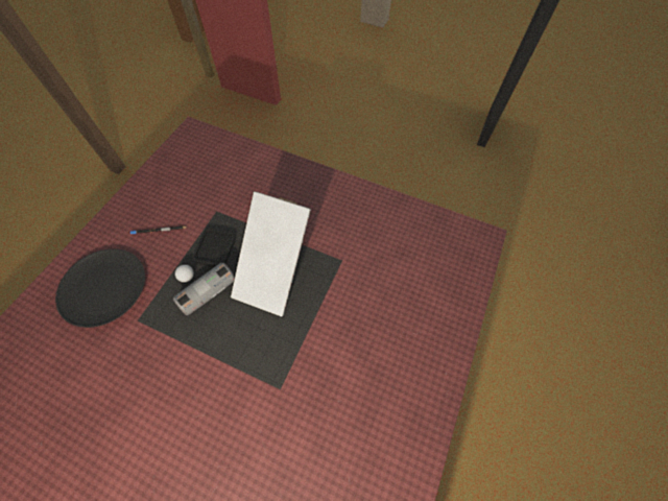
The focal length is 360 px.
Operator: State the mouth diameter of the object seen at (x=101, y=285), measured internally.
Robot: roughly 8 inches
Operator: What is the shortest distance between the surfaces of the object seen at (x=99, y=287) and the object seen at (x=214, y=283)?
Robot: roughly 3 inches
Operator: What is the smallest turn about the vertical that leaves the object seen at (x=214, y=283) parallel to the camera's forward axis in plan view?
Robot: roughly 46 degrees
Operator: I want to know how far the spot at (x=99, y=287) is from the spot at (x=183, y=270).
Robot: roughly 8 inches
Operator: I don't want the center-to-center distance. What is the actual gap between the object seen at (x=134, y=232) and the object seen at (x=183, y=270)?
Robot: roughly 5 inches
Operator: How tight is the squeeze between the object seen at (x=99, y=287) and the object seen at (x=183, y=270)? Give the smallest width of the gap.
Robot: roughly 3 inches
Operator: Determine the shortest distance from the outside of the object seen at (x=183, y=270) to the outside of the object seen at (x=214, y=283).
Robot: roughly 1 inch
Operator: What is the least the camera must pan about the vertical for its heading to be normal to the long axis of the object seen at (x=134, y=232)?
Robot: roughly 7 degrees
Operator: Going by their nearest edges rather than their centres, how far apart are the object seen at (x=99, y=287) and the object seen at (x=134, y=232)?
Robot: roughly 2 inches
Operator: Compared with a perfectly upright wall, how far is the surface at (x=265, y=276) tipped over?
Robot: roughly 48 degrees
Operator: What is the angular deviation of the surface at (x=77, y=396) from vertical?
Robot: roughly 90 degrees
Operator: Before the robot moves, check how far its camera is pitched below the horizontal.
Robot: roughly 61 degrees
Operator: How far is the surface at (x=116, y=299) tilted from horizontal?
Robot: roughly 0 degrees
